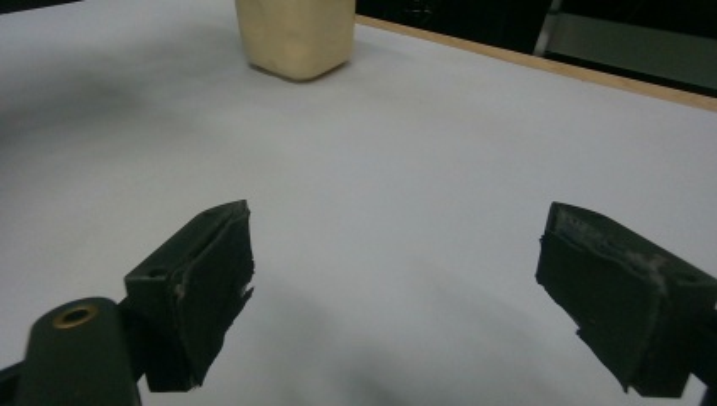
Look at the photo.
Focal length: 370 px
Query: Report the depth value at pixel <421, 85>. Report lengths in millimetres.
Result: I'd say 329 millimetres.
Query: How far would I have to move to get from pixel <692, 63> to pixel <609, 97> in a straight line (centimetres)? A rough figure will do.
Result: 141 centimetres or so.
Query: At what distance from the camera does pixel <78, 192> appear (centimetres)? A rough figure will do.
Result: I'd say 21 centimetres.
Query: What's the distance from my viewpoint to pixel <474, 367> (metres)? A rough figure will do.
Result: That's 0.14 metres.
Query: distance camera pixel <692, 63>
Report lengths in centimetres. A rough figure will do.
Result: About 129 centimetres from the camera.
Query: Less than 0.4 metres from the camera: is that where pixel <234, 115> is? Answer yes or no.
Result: Yes.
